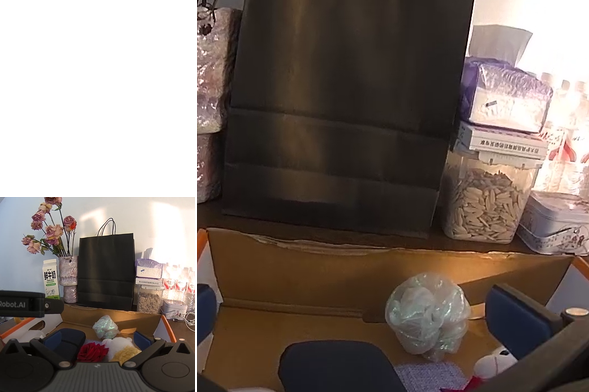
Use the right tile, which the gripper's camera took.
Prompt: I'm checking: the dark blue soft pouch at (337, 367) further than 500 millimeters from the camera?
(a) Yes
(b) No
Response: b

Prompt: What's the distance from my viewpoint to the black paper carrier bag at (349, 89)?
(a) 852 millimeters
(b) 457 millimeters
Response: b

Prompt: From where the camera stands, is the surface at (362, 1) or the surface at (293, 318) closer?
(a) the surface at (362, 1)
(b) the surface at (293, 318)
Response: b

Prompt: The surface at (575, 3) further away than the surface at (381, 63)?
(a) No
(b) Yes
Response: b

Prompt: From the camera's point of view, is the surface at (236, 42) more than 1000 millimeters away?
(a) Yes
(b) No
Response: b

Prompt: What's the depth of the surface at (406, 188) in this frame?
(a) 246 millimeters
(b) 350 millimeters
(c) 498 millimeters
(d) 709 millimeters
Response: c

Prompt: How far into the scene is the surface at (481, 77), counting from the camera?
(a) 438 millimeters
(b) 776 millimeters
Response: a

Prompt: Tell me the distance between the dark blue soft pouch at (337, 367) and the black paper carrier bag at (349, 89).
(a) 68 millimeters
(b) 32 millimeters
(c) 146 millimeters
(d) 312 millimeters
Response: d

